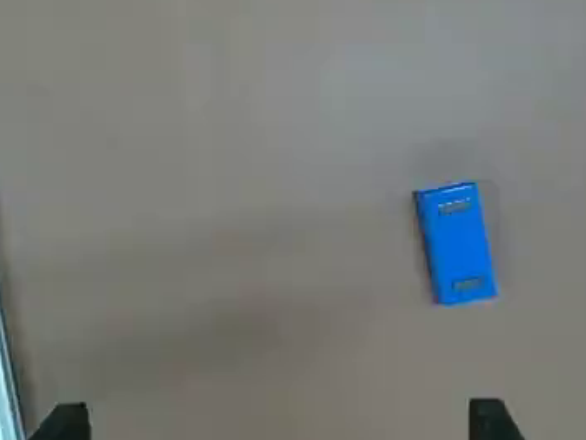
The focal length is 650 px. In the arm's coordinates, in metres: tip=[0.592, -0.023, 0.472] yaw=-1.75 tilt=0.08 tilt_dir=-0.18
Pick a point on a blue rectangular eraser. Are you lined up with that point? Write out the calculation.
Blue rectangular eraser: pixel (449, 210)
Going straight down, the gripper lands at: (314, 218)
Offset right in the picture ≈ 0.123 m
Offset up in the picture ≈ 0.009 m
Picture right, in the arm's axes = (cos(yaw), sin(yaw)) = (cos(-1.75), sin(-1.75)) = (-0.178, -0.984)
Picture up, in the arm's axes = (-sin(yaw), cos(yaw)) = (0.984, -0.178)
Move = offset right · picture right + offset up · picture up = 0.123 · (-0.178, -0.984) + 0.009 · (0.984, -0.178) = (-0.013, -0.123) m
Target = tip + move = (0.592, -0.023) + (-0.013, -0.123) = (0.579, -0.146) m
Distance to move = √((-0.013)² + (-0.123)²) = 0.124 m
Lined up (within 0.02 m)? 0.124 ≥ 0.02, so no
